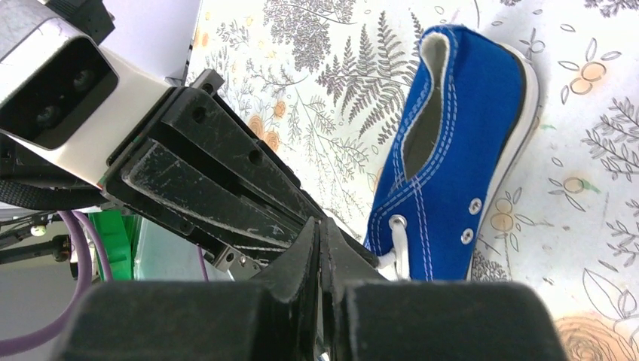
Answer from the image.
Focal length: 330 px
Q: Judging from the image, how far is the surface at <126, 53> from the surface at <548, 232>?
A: About 673 mm.
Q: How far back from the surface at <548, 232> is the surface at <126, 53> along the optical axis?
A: About 396 mm.
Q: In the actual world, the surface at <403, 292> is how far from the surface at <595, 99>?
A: About 193 mm.
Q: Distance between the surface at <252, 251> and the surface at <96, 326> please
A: About 161 mm.
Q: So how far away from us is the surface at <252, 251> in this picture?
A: About 189 mm.
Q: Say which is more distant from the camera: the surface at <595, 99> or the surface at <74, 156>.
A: The surface at <595, 99>.
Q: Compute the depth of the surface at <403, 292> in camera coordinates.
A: About 33 mm.
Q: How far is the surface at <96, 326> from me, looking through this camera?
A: About 31 mm.
